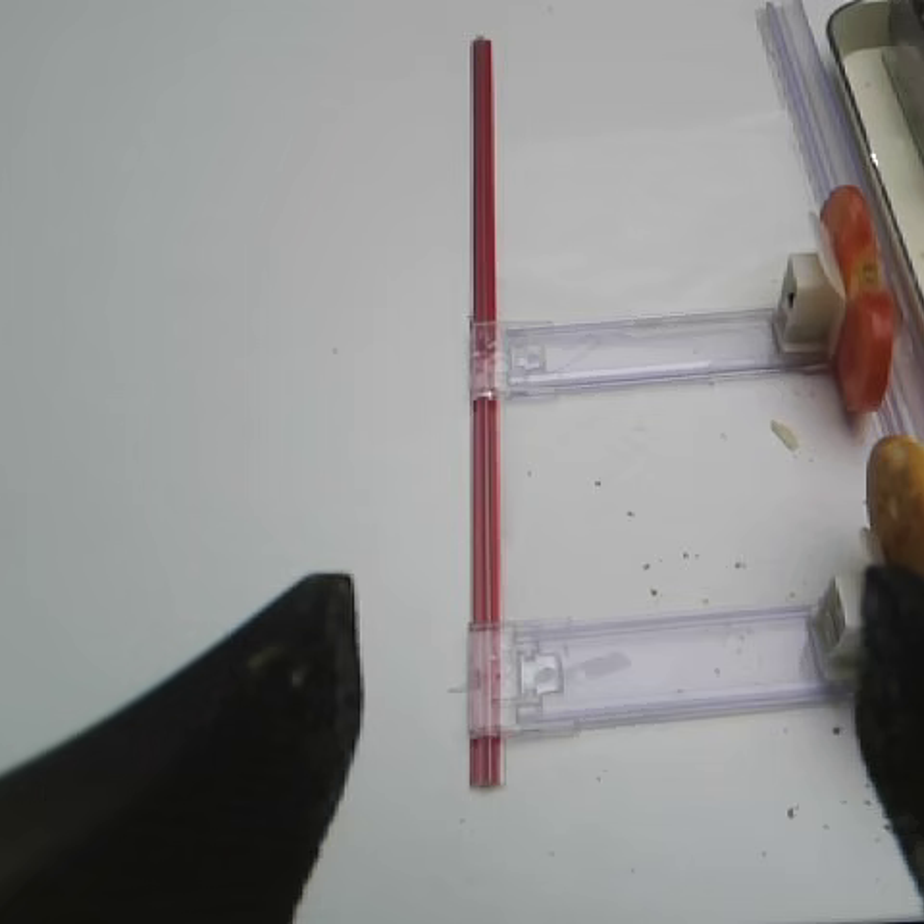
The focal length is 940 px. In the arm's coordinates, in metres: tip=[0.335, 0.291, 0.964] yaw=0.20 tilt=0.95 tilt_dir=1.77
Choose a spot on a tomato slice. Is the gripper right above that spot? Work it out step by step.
Tomato slice: at (867, 328)
Spot straight below the gripper: (601, 872)
Offset right in the picture ≈ 0.098 m
Offset up in the picture ≈ 0.173 m
Picture right, in the arm's axes = (cos(yaw), sin(yaw)) = (cos(0.20), sin(0.20)) = (0.980, 0.199)
Picture up, in the arm's axes = (-sin(yaw), cos(yaw)) = (-0.199, 0.980)
Move = offset right × picture right + offset up × picture up = 0.098 × (0.980, 0.199) + 0.173 × (-0.199, 0.980) = (0.062, 0.189) m
Target = tip + move = (0.335, 0.291) + (0.062, 0.189) = (0.397, 0.480) m
Distance to move = √(0.062² + 0.189²) = 0.199 m
Lined up (within 0.02 m)? 0.199 ≥ 0.02, so no
